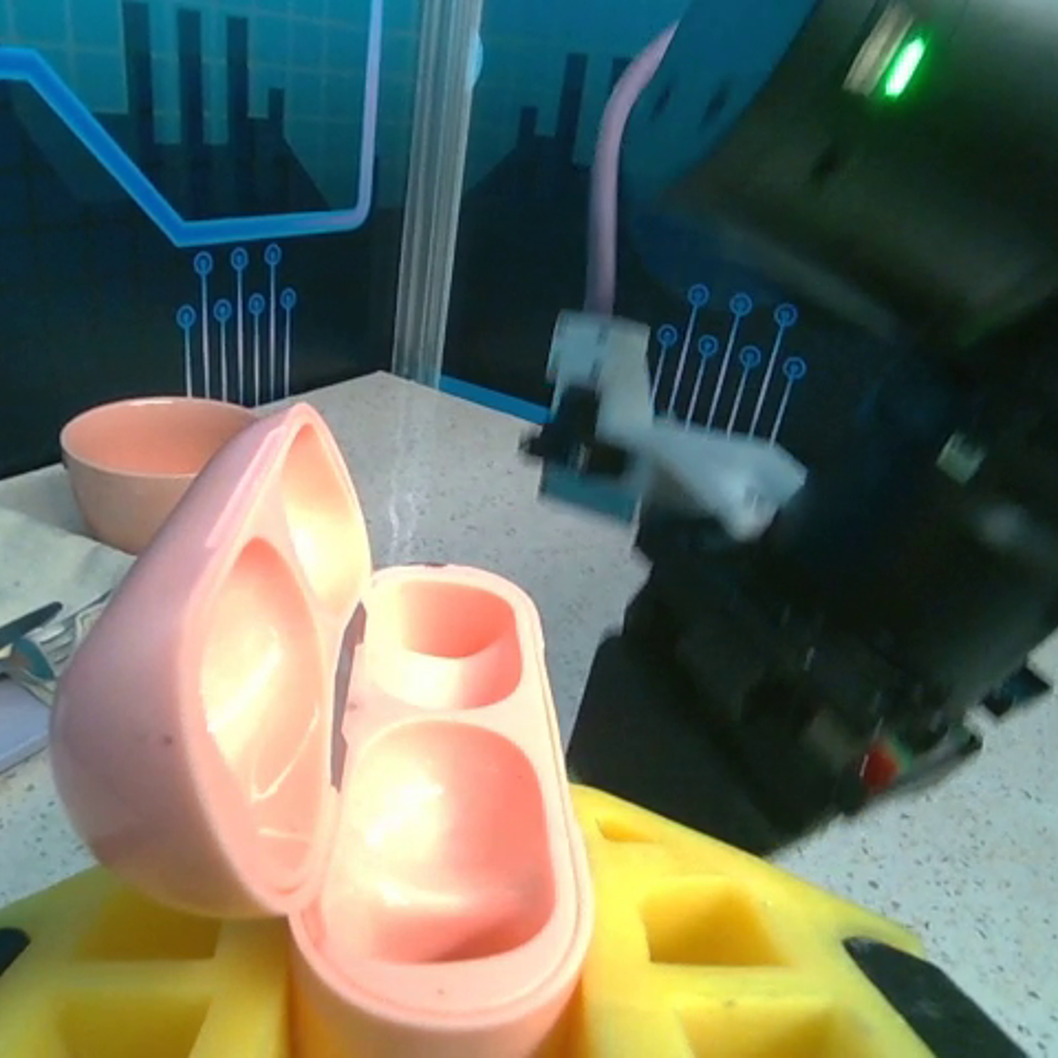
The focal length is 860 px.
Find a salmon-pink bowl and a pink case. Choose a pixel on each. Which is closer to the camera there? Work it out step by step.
Salmon-pink bowl: at (133, 452), depth ≈ 51.5 cm
Pink case: at (430, 880), depth ≈ 6.4 cm
Depths: 6.4 < 51.5
Closer: pink case
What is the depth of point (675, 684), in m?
0.192
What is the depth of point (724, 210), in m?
0.128
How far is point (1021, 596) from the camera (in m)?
0.155
